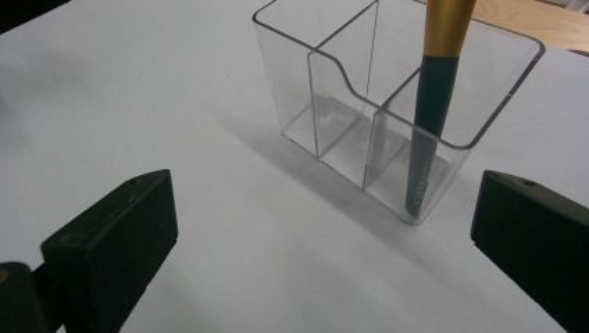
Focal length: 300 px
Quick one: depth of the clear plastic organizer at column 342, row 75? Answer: 13.9 cm
